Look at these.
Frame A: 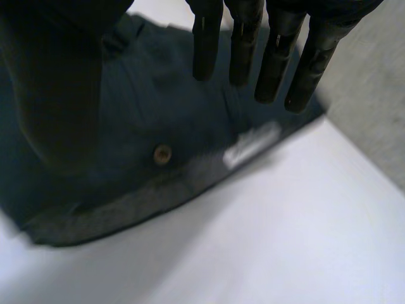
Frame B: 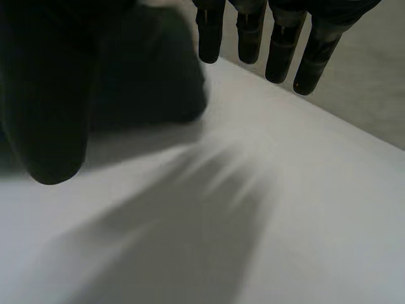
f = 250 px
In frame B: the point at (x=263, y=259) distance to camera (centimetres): 30.9
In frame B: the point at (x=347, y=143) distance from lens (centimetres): 54.8
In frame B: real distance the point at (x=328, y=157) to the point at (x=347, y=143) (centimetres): 9.2
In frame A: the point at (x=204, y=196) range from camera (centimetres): 40.6
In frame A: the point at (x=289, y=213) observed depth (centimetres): 45.6
